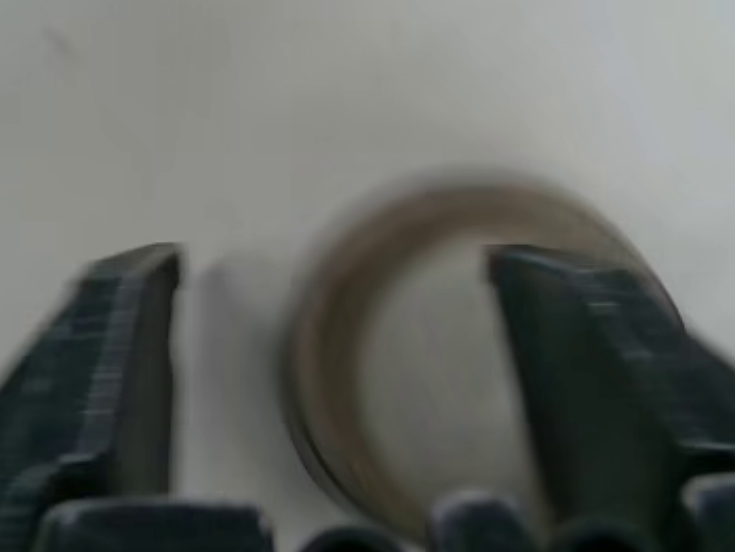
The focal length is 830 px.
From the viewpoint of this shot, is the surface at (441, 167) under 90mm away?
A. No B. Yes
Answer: A
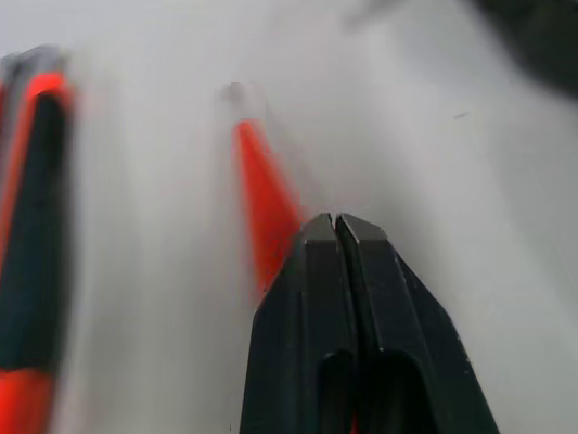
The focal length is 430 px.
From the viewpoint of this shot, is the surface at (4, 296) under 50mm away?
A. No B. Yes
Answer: A
